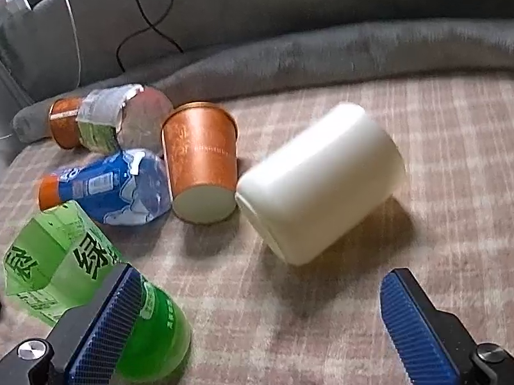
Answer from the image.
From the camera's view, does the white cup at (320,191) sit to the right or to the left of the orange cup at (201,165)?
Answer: right
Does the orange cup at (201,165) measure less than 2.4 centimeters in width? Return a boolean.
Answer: false
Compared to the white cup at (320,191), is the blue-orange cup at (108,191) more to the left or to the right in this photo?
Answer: left
